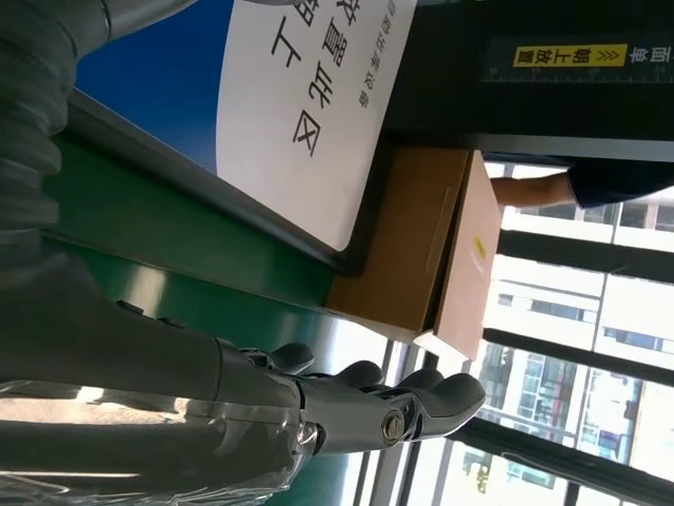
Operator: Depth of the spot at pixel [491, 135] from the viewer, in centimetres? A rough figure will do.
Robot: 44
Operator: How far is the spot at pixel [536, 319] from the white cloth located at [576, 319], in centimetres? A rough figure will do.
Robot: Not in the image.
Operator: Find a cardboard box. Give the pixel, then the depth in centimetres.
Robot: [434, 253], 47cm
